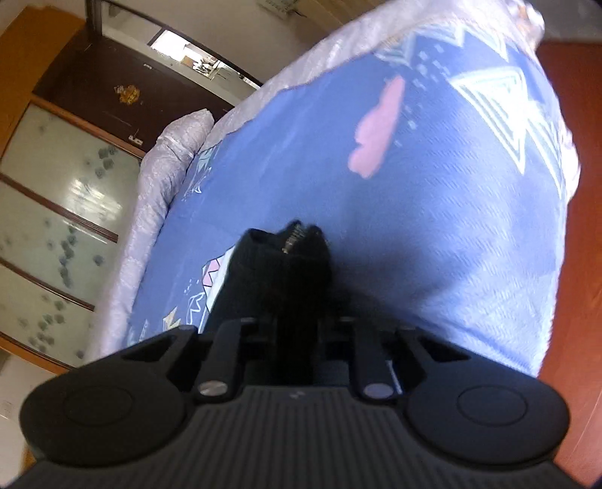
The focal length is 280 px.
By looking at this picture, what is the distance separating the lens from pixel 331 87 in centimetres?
30.8

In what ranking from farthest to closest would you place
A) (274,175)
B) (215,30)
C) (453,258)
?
(215,30) > (274,175) > (453,258)

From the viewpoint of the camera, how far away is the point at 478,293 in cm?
11.3

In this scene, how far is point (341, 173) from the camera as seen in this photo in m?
0.226

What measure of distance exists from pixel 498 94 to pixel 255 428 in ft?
0.707

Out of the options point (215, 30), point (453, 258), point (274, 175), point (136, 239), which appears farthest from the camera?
point (215, 30)

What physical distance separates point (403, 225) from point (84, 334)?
8.535 ft

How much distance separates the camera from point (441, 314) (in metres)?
0.122

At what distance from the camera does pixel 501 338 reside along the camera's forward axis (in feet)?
0.318

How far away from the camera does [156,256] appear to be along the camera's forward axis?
0.789 metres

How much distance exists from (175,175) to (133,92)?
1.978 m

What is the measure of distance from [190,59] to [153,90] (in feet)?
1.902

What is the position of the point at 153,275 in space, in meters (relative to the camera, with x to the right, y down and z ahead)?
(-0.411, 0.095, 0.734)

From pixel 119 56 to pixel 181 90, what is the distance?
0.816m

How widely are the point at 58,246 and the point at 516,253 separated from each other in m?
2.543

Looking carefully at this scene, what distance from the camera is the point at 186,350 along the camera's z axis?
76mm

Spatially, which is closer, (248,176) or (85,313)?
(248,176)

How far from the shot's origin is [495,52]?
0.453 ft

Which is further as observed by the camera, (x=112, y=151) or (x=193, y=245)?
(x=112, y=151)

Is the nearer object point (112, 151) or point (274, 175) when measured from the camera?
point (274, 175)

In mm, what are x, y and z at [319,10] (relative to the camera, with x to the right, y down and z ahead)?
(82, -800, 715)

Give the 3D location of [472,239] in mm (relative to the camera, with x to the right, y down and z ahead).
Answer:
(91, -2, 123)

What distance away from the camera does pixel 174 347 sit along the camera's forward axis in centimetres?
7.4
